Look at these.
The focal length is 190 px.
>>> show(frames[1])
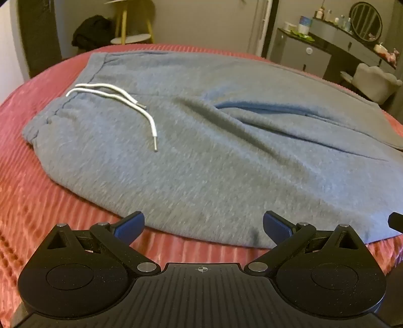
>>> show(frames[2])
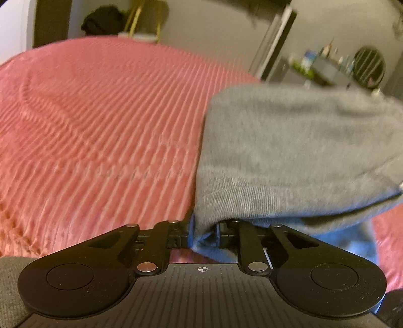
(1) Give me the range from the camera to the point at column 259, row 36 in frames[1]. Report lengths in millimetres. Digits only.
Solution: 1180
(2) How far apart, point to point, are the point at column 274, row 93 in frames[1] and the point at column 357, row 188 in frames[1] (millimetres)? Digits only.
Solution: 256
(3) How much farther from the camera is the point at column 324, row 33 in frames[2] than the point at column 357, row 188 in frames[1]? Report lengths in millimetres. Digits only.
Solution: 846
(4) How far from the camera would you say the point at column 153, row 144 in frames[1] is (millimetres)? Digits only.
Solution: 242
